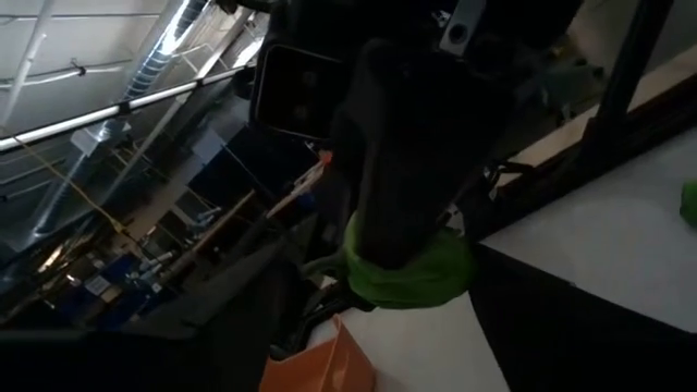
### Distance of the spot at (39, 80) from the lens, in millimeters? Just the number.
2988

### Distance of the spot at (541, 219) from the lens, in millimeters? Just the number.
429

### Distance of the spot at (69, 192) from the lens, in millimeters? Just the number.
4288

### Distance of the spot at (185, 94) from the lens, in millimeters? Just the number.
4327

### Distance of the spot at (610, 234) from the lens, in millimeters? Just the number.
339

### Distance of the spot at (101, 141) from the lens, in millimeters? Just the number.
3783

